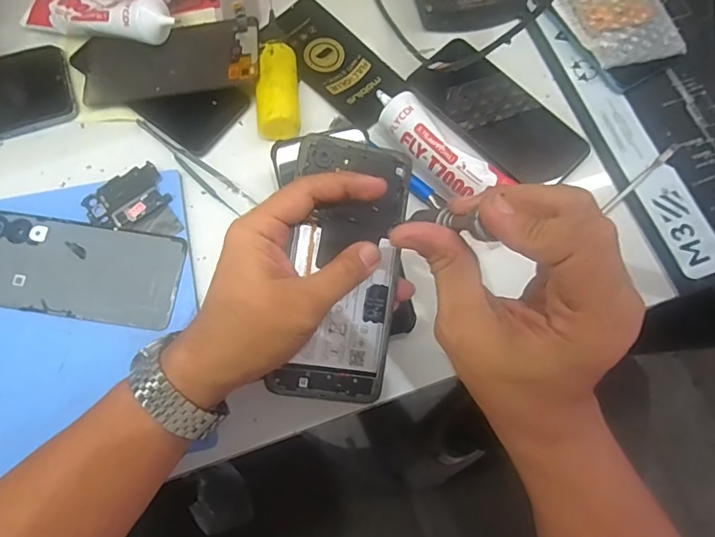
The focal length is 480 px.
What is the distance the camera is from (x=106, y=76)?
1.321 feet

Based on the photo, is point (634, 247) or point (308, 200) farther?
point (634, 247)

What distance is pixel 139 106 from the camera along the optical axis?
39.9 cm

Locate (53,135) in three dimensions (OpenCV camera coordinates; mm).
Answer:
(-259, -113, 391)

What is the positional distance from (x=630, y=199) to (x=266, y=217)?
32.2 centimetres

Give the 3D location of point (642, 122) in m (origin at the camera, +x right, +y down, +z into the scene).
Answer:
(0.254, -0.131, 0.454)

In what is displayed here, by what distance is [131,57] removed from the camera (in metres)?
0.397

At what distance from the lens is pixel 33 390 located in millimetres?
331

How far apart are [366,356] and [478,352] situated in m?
0.101

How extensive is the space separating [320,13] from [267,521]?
0.497 m

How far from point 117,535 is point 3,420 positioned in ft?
0.403

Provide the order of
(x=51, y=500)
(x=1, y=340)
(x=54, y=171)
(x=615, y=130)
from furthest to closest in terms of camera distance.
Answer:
(x=615, y=130) > (x=54, y=171) > (x=1, y=340) > (x=51, y=500)

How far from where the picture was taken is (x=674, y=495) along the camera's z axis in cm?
109.0

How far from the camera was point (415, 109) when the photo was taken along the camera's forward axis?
1.289ft

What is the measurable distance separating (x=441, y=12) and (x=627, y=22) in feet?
0.546

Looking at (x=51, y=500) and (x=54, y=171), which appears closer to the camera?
(x=51, y=500)

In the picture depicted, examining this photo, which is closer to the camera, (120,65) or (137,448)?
(137,448)

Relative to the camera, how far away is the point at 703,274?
414 mm

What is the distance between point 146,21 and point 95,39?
83 millimetres

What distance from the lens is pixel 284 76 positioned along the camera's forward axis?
394 millimetres

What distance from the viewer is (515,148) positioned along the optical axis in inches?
36.82

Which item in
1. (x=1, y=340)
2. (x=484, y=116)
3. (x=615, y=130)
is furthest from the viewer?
(x=484, y=116)

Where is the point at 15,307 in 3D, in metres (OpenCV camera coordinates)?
(-0.252, 0.028, 0.338)
